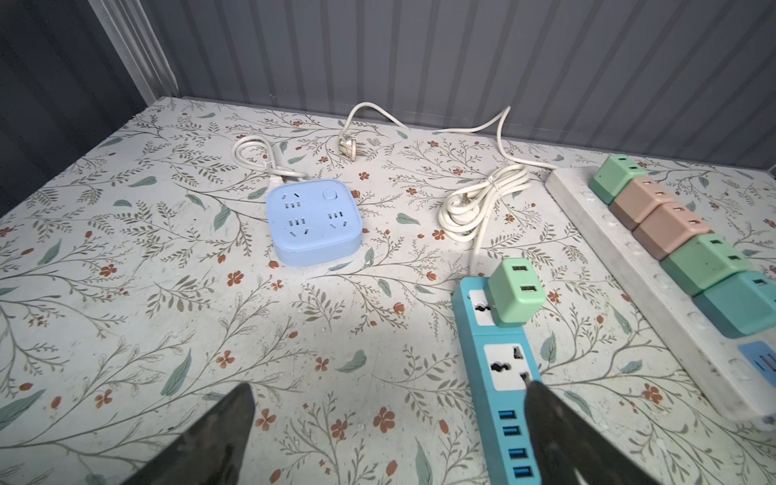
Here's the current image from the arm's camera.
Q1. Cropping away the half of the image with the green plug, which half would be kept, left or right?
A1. left

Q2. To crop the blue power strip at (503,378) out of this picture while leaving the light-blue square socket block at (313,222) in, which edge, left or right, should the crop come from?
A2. right

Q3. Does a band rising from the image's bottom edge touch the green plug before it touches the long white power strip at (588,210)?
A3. yes

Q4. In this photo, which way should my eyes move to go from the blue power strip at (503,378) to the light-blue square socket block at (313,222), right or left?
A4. left

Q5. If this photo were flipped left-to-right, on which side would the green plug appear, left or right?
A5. left

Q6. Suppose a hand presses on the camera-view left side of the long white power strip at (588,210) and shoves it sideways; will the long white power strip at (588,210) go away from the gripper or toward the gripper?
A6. away from the gripper

